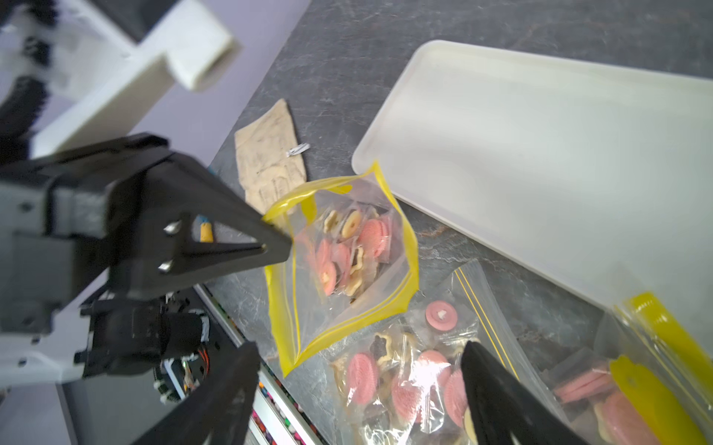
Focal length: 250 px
(1) Which way is the yellow zip strip near 459,267, left or right of the gripper jaws?
Solution: Right
(2) Is the ziploc bag near 632,390 on the gripper's right or left side?
Solution: Right
(3) Quick one: depth of the yellow zip strip near 459,267?
Solution: 28.5cm
(4) Per the end effector's camera, does it need to go up or down to point at the ziploc bag near 632,390?
Solution: Down
(5) How far is it, along the gripper's heading, from the fingertips to the ziploc bag near 632,390?
Solution: 4.6cm
